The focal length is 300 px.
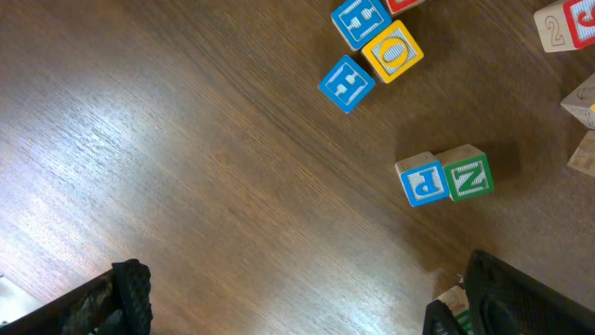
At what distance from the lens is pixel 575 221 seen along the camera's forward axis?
245 mm

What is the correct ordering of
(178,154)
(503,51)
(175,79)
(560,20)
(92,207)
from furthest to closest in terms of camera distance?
(92,207), (178,154), (175,79), (503,51), (560,20)

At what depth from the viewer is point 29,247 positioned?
360 mm

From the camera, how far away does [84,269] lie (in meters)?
0.356

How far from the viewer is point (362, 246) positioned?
285 mm

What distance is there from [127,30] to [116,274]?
0.256m

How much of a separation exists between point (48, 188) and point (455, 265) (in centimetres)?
42.7

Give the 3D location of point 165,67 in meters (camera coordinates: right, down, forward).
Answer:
(-0.118, -0.089, 0.265)

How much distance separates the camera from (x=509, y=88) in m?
0.225

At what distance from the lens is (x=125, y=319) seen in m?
0.083

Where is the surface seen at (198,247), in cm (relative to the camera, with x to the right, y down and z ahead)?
(-10.6, 8.4, 31.8)

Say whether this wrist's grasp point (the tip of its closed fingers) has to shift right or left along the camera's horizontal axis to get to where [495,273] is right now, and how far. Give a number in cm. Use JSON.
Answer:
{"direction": "right", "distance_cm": 5.3}

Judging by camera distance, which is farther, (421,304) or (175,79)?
(421,304)

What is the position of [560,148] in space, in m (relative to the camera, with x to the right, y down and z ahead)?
(0.202, -0.015, 0.231)

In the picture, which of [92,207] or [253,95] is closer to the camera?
[253,95]

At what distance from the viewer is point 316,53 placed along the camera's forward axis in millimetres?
241

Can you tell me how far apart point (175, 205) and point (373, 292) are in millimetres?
217

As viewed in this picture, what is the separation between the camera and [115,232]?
33.0 cm

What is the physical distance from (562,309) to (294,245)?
0.247m

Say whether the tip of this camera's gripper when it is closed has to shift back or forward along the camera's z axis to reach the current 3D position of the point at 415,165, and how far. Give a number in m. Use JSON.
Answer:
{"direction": "forward", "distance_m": 0.136}

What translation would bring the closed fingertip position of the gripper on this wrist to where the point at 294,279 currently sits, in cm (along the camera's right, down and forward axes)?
(-0.4, 8.0, 21.4)

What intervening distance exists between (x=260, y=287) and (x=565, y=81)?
1.043 ft

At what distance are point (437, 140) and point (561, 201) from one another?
112 mm

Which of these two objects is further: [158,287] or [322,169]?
[158,287]

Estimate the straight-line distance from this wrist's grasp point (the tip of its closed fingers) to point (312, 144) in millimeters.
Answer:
177

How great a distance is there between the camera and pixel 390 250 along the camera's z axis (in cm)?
28.1

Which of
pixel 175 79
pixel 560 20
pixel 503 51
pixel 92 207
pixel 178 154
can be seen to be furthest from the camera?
pixel 92 207
